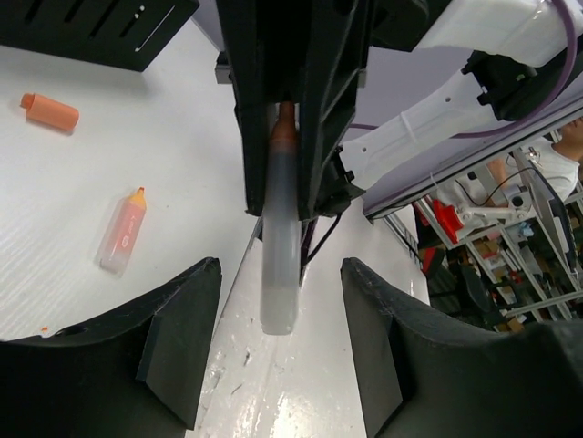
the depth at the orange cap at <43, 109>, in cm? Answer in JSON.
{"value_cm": 33.0}
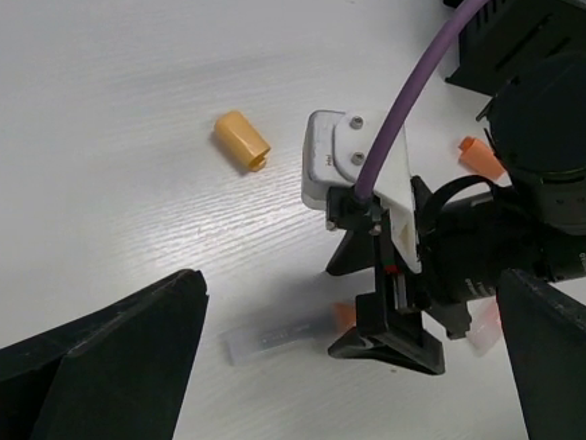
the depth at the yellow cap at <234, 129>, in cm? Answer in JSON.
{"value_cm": 37.4}
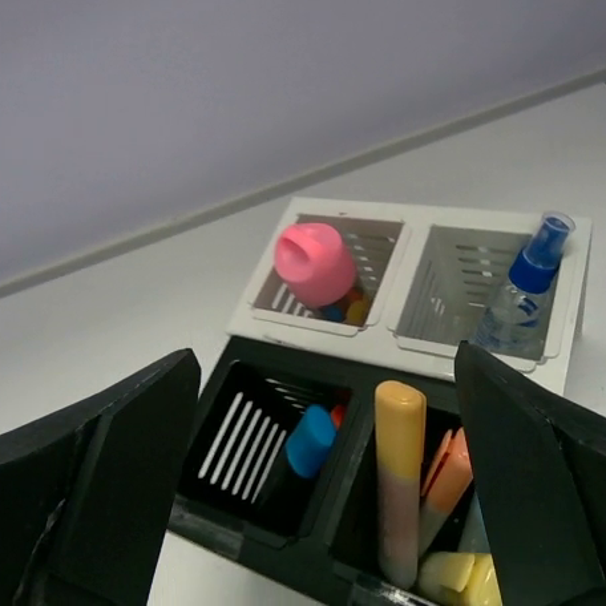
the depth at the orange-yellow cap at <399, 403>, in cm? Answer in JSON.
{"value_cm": 22.7}
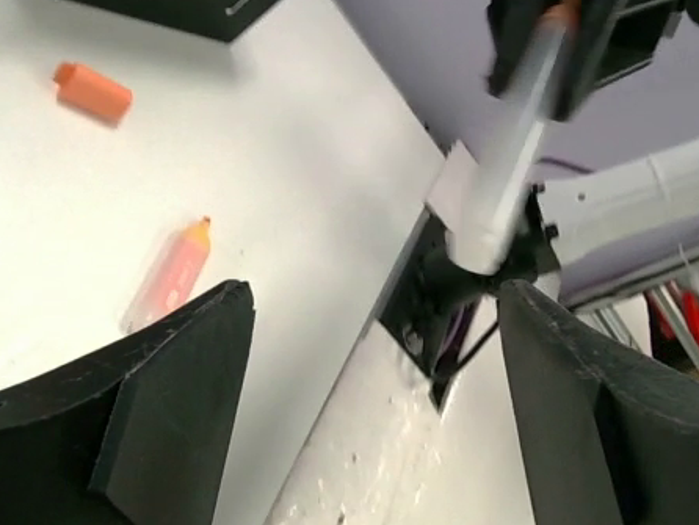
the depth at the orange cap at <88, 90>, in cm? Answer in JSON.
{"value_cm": 38.2}
